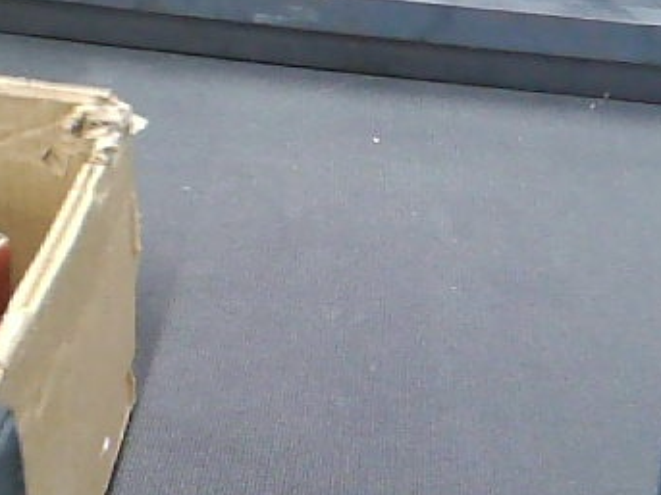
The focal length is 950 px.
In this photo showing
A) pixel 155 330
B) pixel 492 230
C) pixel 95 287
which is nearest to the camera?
pixel 95 287

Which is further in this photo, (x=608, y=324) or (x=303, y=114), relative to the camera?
(x=303, y=114)

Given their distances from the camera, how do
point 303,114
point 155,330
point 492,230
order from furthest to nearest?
point 303,114 > point 492,230 > point 155,330

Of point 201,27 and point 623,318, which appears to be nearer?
point 623,318

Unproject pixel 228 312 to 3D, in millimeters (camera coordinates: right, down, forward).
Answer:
(-64, 41, 599)

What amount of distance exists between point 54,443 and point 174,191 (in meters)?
0.36

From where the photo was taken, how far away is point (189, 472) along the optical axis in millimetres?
497

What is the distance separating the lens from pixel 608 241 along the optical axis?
0.69m

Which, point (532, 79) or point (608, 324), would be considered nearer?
point (608, 324)

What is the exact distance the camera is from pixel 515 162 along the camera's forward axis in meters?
0.77

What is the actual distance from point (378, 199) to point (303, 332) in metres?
0.16

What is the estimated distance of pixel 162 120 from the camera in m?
0.78

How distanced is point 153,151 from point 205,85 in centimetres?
12.0

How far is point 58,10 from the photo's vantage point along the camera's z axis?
86.1 cm

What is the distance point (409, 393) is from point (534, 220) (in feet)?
0.70

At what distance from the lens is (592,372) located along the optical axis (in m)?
0.58

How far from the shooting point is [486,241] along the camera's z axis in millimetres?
681

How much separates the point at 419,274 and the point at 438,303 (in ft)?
0.10

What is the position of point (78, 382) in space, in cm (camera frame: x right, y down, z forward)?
(-10.1, 5.4, 38.2)

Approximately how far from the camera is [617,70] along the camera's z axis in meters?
0.85

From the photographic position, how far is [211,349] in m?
0.57

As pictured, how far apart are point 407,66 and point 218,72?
0.17 metres

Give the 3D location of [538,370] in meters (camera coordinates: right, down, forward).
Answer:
(0.126, 0.074, 0.577)
